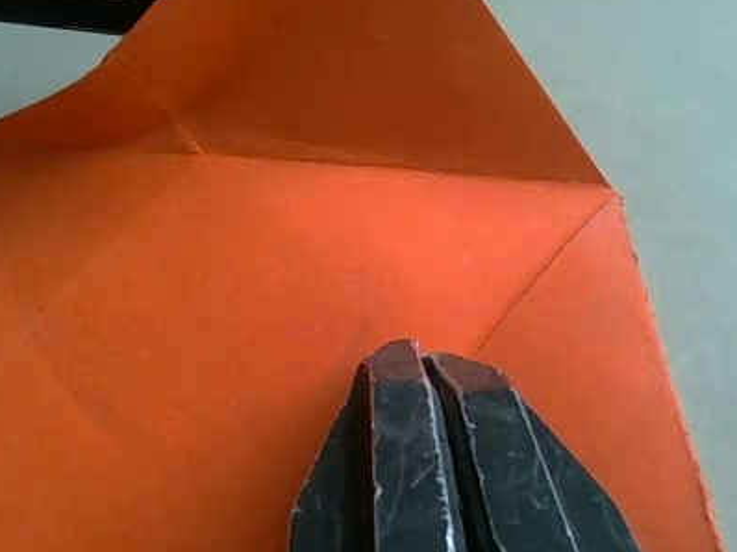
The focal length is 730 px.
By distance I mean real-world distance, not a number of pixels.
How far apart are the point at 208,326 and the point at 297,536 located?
0.054 metres

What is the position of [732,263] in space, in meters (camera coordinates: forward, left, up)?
(0.121, -0.062, 0.002)

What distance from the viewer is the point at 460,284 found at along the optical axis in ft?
0.374

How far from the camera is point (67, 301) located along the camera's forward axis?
0.117m

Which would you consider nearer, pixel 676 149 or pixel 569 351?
pixel 569 351

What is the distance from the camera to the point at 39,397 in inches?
4.19

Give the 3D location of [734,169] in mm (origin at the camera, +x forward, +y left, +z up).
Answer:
(135, -69, 20)

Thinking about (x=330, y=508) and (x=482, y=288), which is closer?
(x=330, y=508)

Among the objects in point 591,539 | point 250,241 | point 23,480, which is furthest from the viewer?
point 250,241

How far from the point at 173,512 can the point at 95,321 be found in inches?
1.40

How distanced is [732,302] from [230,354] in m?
0.080

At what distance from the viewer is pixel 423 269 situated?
116 millimetres

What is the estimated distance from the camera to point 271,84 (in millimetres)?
125

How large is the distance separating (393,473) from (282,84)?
0.261 feet

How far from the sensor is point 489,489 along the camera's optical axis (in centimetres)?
6.5

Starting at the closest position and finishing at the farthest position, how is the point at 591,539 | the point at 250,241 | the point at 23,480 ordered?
the point at 591,539 → the point at 23,480 → the point at 250,241

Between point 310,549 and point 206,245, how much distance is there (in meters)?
0.070

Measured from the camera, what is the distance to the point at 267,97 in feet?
0.417

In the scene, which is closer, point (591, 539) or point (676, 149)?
point (591, 539)

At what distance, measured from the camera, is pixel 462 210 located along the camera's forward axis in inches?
4.84

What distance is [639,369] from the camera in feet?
0.345

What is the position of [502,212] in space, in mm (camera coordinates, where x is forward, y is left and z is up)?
(123, -23, 11)
